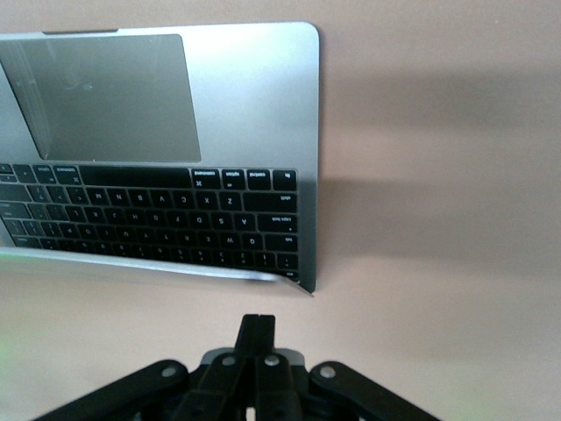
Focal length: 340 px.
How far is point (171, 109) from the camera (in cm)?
23.1
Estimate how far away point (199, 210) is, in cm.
27.0
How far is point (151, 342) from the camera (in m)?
0.373
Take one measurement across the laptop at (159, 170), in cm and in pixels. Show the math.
Real size: about 14.8 cm
Opposite edges: (159, 28), (159, 267)
Size in pixels = 267 - 28 = 239 px
